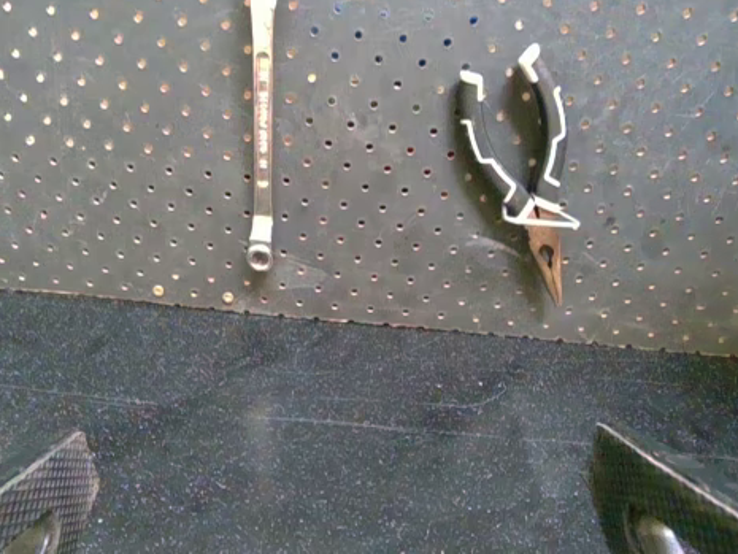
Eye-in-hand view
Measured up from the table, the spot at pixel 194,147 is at 12.3 cm.
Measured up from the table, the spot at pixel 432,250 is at 6.6 cm.
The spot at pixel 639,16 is 22.0 cm above the table.
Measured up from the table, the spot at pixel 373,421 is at 0.0 cm.
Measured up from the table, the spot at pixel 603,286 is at 5.1 cm.
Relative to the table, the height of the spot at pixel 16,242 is 4.2 cm.
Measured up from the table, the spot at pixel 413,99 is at 16.4 cm.
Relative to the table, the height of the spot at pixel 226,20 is 19.9 cm.
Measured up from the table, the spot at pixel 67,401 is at 0.0 cm.
